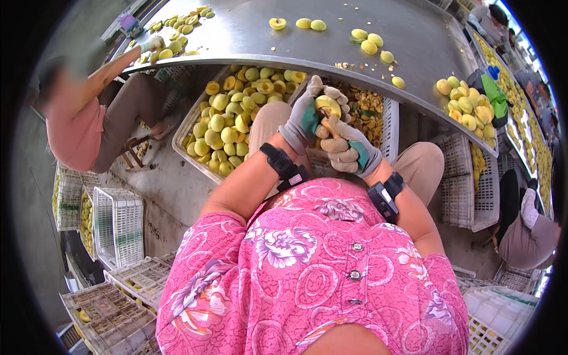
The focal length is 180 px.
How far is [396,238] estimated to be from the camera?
21.5 cm

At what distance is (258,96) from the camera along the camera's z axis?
1.923 feet

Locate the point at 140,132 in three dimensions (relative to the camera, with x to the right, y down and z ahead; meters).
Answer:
(-1.139, -0.375, 1.015)

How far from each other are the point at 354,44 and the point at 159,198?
1.28m

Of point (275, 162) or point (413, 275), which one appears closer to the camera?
point (413, 275)

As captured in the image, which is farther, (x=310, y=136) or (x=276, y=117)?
(x=276, y=117)

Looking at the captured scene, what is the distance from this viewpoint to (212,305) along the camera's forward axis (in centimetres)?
11.6

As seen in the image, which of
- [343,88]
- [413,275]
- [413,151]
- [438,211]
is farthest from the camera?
[438,211]

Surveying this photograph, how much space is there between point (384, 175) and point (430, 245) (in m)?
0.16

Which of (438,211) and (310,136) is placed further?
(438,211)

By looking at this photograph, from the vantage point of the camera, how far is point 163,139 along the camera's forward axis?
945 millimetres

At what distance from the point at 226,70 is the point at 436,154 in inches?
33.15

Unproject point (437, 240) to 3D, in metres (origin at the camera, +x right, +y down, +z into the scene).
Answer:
(0.274, 0.110, 0.240)

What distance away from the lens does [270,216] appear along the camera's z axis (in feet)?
0.81

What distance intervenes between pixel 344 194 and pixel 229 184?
204 millimetres

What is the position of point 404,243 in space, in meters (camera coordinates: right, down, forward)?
(0.159, 0.086, 0.204)

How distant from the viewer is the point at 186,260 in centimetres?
17.2

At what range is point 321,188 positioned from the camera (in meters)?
0.33

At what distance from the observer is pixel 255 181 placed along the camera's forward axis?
319 millimetres

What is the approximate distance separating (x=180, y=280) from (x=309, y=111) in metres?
0.33

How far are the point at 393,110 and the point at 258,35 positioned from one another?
0.59 metres

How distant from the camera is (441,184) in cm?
83.0

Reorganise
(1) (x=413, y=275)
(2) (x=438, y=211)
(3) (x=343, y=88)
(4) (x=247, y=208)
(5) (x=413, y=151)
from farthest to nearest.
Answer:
1. (2) (x=438, y=211)
2. (3) (x=343, y=88)
3. (5) (x=413, y=151)
4. (4) (x=247, y=208)
5. (1) (x=413, y=275)
